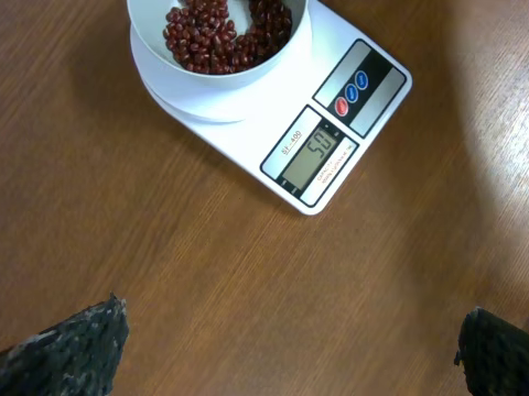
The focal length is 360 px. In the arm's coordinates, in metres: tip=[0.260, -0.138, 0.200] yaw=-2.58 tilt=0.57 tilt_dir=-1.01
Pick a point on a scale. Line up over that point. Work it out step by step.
Scale: pixel (294, 124)
Spot straight below the gripper: (297, 267)
Error right in the picture ≈ -0.003 m
Error up in the picture ≈ 0.117 m
Picture right, in the arm's axes = (cos(yaw), sin(yaw)) = (cos(-2.58), sin(-2.58)) = (-0.846, -0.533)
Picture up, in the arm's axes = (-sin(yaw), cos(yaw)) = (0.533, -0.846)
Move = error right · picture right + error up · picture up = -0.003 · (-0.846, -0.533) + 0.117 · (0.533, -0.846) = (0.065, -0.097) m
New position = tip + move = (0.260, -0.138) + (0.065, -0.097) = (0.325, -0.235) m
Length of the move = √(0.065² + (-0.097)²) = 0.117 m
Already lined up (within 0.02 m)? 0.117 ≥ 0.02, so no
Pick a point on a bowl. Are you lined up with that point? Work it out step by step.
Bowl: pixel (146, 25)
Spot straight below the gripper: (297, 267)
Error right in the picture ≈ -0.107 m
Error up in the picture ≈ 0.169 m
Picture right, in the arm's axes = (cos(yaw), sin(yaw)) = (cos(-2.58), sin(-2.58)) = (-0.846, -0.533)
Picture up, in the arm's axes = (-sin(yaw), cos(yaw)) = (0.533, -0.846)
Move = error right · picture right + error up · picture up = -0.107 · (-0.846, -0.533) + 0.169 · (0.533, -0.846) = (0.181, -0.086) m
New position = tip + move = (0.260, -0.138) + (0.181, -0.086) = (0.441, -0.224) m
Length of the move = √(0.181² + (-0.086)²) = 0.200 m
Lined up (within 0.02 m)? 0.200 ≥ 0.02, so no
